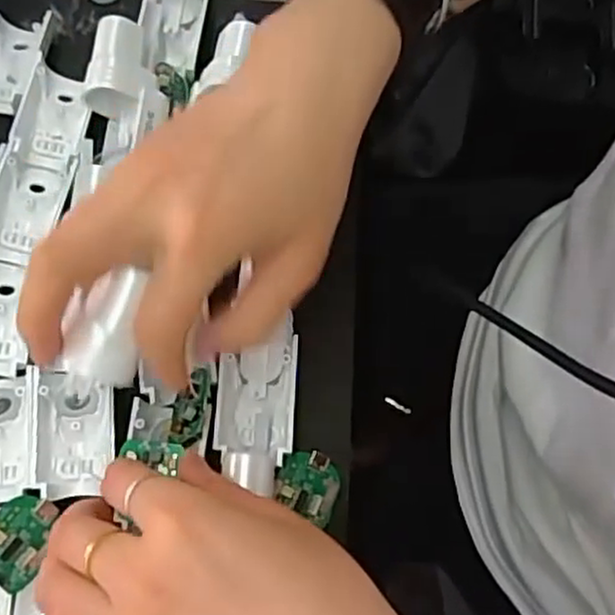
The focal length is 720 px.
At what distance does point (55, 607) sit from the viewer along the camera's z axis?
23.3 cm

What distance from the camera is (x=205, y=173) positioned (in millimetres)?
230

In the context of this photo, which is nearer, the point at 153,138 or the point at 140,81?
the point at 153,138

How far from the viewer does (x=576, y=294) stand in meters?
0.35

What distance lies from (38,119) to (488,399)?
0.30 meters

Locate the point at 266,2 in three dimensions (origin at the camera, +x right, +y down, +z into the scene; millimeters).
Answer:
(-24, -180, 418)

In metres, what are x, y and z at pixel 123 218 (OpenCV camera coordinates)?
(-0.059, -0.028, 0.226)

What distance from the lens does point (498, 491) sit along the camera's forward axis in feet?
1.39

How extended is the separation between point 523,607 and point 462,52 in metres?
0.32

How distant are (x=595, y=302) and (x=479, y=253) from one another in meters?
0.19

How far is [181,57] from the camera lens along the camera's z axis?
15.27 inches

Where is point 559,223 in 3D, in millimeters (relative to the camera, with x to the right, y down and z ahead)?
(153, -52, 445)

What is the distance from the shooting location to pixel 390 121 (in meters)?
0.29

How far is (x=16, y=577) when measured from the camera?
0.28m

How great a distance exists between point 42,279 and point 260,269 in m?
0.07

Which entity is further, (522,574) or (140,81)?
(522,574)

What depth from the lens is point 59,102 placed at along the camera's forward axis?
36.8 centimetres

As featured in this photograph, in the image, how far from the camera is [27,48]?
1.240 ft

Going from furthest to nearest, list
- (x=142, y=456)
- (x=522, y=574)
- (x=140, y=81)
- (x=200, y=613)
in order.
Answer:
(x=522, y=574)
(x=140, y=81)
(x=142, y=456)
(x=200, y=613)

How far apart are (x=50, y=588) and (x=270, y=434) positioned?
4.62 inches

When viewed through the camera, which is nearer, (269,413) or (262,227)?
(262,227)

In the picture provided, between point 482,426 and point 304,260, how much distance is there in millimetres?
230

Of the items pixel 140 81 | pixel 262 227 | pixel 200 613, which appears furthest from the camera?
pixel 140 81
